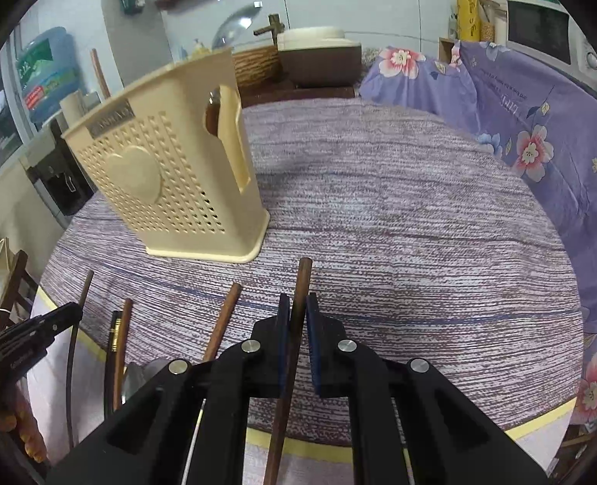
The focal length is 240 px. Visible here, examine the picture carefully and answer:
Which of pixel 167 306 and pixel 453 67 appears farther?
pixel 453 67

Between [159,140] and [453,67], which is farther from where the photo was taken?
[453,67]

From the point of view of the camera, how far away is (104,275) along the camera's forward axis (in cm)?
20.5

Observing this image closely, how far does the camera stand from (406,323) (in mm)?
139

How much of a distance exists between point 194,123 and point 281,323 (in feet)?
0.342

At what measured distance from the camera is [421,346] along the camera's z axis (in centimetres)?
12.7

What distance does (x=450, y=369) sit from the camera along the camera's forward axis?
11.1 centimetres

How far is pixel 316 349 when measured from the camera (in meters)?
0.078

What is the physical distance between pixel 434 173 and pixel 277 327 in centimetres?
24.8

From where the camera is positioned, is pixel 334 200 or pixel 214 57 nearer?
pixel 214 57

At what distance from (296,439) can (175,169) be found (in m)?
0.176

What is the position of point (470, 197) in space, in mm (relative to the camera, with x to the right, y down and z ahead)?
(186, -48, 202)

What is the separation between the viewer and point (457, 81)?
0.463 metres

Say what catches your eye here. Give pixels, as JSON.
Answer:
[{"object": "floral purple cover", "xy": [527, 127]}]

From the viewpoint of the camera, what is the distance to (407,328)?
0.137 m

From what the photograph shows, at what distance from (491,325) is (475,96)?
78.3 centimetres

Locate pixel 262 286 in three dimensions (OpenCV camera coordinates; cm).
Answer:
(-2.8, 3.3, 17.6)

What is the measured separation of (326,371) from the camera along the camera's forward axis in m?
0.068
